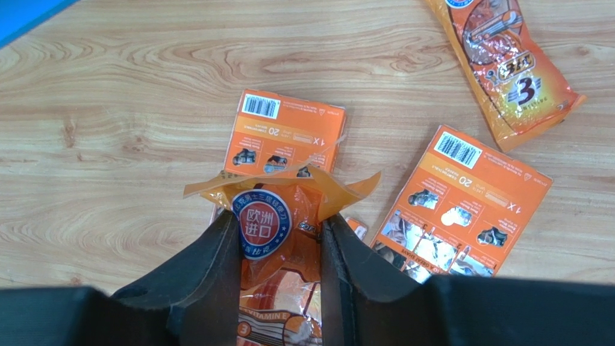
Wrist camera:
Operator: Please tell me the depth of point (546, 234) as seen from the camera. In centimeters, please. Tell me briefly.
Robot: 35.0 cm.
Operator: Please tell me the depth of point (215, 10) as seen from the camera. In centimeters, please. Tell me briefly.
Robot: 41.0 cm.
Operator: Please tell me the depth of the wide orange cardboard razor card located at (285, 132) as seen from the camera. In centimeters, please. Tell me briefly.
Robot: 36.4 cm.
Operator: Please tell me the depth of point (1, 74) as seen from the camera. In centimeters, please. Tell me briefly.
Robot: 44.8 cm.
Operator: Please tell me the depth of point (580, 6) as seen from the camera. In centimeters, please. Tell me briefly.
Robot: 35.7 cm.
Operator: Please tell me the depth of point (367, 54) as seen from the camera. In centimeters, please. Tell me briefly.
Robot: 38.2 cm.
Operator: Need depth of point (90, 240) from the camera. In centimeters, please. Tell me briefly.
Robot: 41.6 cm.
